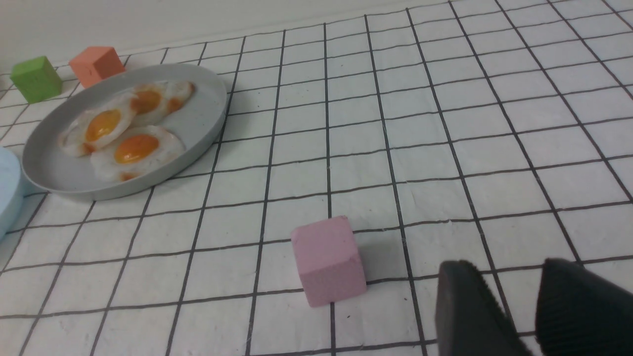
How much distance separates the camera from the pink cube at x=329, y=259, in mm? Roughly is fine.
243 mm
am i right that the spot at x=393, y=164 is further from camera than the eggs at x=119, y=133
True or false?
False
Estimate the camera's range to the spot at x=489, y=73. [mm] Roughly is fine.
402 mm
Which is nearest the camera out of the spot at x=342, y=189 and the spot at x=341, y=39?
The spot at x=342, y=189
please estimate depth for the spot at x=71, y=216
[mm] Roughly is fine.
358 mm
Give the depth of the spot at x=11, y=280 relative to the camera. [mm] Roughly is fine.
320 mm
